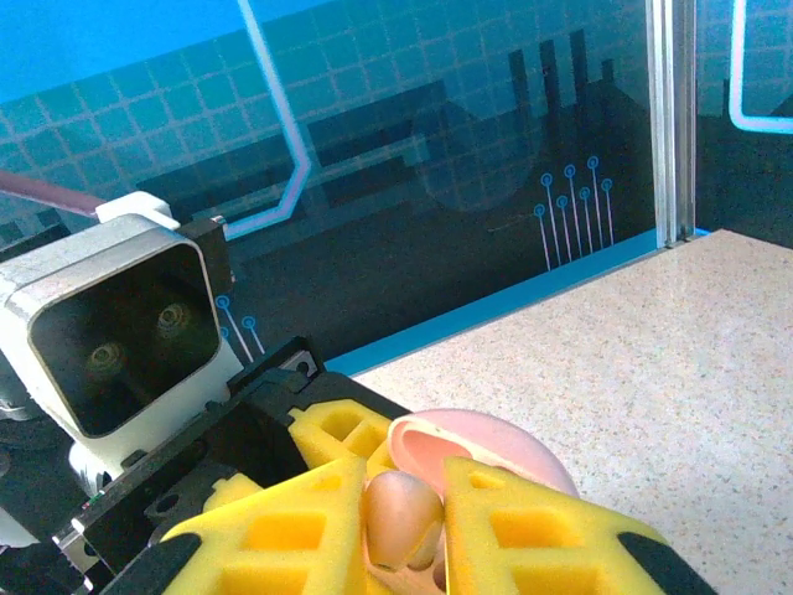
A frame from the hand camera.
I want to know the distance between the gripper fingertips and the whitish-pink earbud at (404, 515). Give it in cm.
1.3 cm
